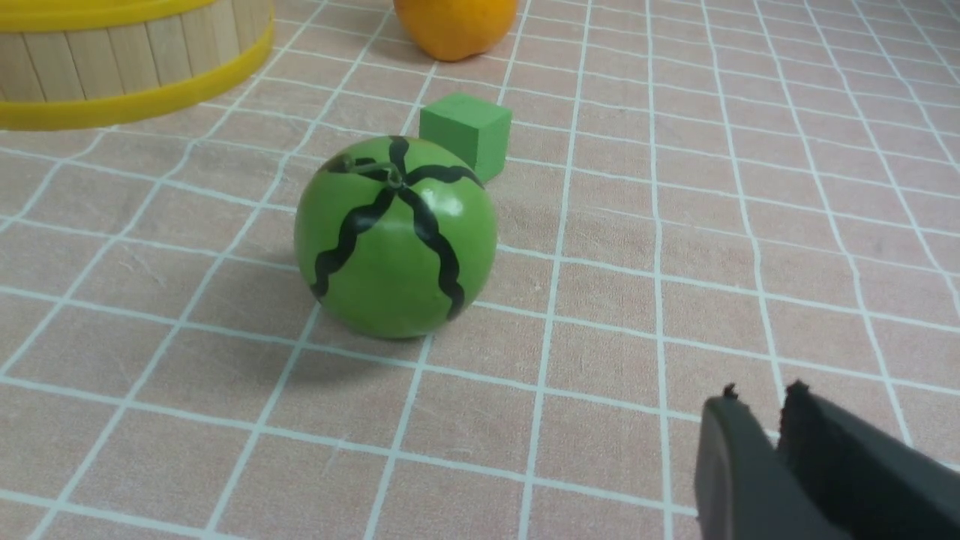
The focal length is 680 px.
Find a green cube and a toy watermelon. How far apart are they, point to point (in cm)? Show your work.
Green cube: pixel (465, 122), depth ≈ 33.0 cm
Toy watermelon: pixel (394, 229), depth ≈ 22.5 cm
Gap in the image plane ≈ 6.3 cm
Depth gap = 33.0 - 22.5 = 10.5 cm
Straight-line distance = sqrt(gap in the image plane^2 + depth gap^2) = sqrt(6.3^2 + 10.5^2) = 12.2 cm
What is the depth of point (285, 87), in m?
0.411
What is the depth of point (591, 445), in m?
0.250
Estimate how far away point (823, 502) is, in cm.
9.1
